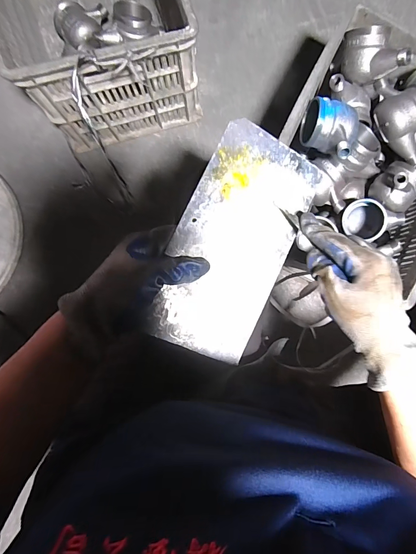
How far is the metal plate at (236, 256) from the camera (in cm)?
33.6
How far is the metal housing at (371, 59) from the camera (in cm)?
56.8
